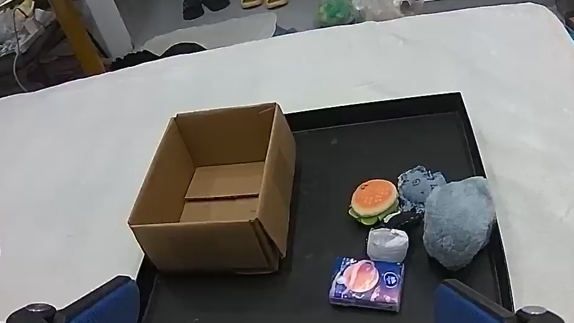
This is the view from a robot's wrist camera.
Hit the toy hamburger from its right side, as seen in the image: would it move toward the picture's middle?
yes

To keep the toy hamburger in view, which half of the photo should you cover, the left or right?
left

